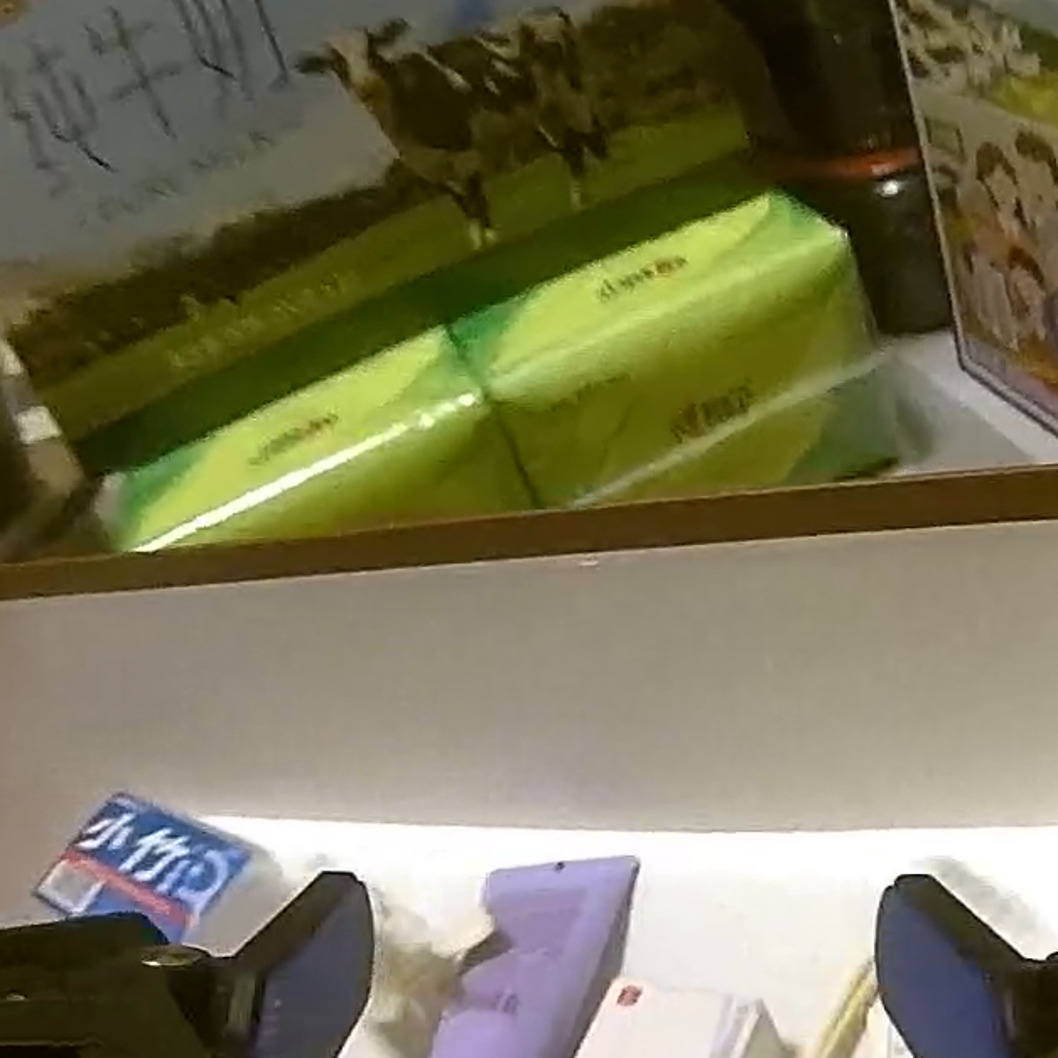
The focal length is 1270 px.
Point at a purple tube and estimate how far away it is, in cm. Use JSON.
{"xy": [510, 1033], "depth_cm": 27.9}
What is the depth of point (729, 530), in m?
0.27
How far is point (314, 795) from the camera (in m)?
0.39
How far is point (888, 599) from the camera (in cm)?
27.2
